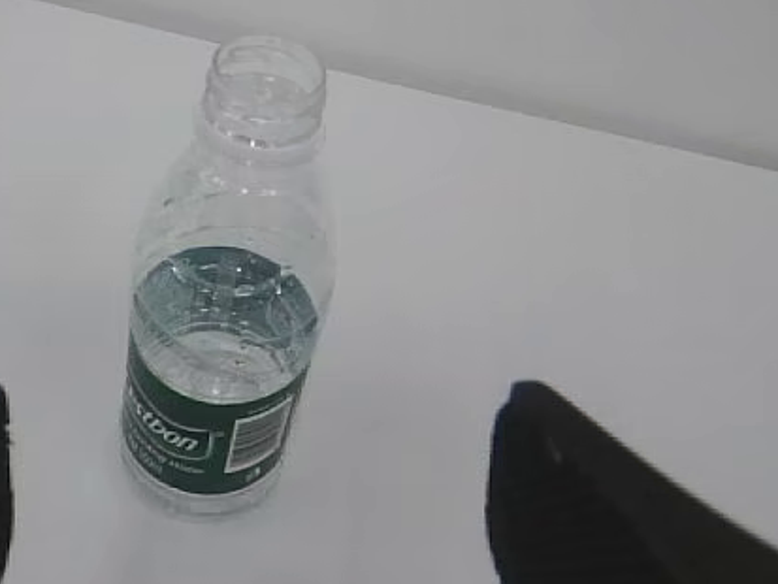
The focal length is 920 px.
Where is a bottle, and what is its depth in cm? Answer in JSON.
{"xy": [236, 242], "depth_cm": 24.8}
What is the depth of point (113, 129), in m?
0.483
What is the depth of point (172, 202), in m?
0.258
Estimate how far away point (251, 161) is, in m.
0.230
